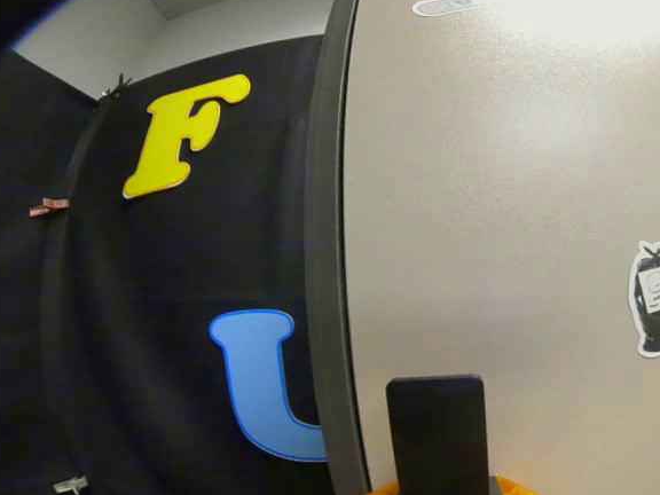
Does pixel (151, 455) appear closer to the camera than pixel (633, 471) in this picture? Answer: nope
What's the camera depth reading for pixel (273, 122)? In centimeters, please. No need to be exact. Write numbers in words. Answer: seventy centimetres
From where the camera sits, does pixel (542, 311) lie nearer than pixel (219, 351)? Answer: yep
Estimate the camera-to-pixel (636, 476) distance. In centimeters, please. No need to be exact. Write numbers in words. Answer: nine centimetres
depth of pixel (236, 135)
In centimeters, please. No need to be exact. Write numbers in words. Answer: seventy centimetres
